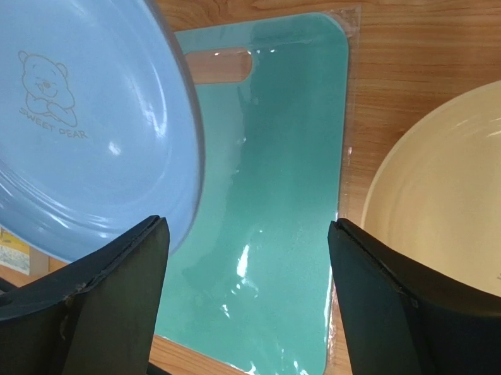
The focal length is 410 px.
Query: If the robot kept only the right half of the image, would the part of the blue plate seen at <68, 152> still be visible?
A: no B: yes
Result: A
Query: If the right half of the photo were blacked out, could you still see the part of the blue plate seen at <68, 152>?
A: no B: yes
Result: B
